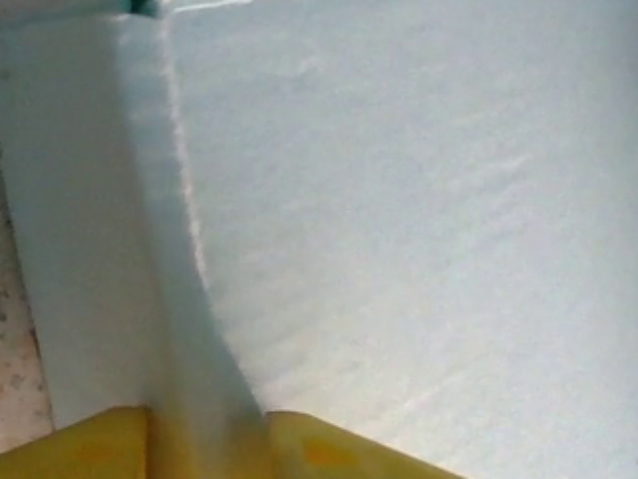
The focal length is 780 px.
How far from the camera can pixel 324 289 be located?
0.325 ft

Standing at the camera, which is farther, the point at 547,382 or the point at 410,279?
the point at 547,382

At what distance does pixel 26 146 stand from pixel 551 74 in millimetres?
81

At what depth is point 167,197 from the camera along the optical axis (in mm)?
82

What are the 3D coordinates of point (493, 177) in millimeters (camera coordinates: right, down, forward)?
(25, -9, 119)

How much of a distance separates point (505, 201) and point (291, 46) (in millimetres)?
47

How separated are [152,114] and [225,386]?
0.032 m

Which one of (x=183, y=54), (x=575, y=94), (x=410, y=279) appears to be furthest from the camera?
(x=575, y=94)

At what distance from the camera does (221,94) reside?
0.084 metres

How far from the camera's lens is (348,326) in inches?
4.06

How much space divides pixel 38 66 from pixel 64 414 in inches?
2.09

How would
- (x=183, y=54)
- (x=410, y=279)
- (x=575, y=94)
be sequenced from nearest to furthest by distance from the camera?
(x=183, y=54) → (x=410, y=279) → (x=575, y=94)

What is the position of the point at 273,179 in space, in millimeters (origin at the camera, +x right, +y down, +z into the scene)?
(-5, -7, 91)

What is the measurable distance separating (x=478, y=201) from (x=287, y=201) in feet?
0.119

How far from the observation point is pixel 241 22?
0.278ft

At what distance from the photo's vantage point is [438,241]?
11.3 centimetres

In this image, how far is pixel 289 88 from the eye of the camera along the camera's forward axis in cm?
9.1

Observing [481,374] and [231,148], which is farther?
[481,374]

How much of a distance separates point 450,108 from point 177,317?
0.050 metres

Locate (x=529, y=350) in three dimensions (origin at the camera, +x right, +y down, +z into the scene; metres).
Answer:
(0.033, 0.017, 0.132)

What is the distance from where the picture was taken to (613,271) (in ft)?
0.478

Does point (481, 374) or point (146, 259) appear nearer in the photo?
point (146, 259)

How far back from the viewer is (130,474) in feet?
0.244
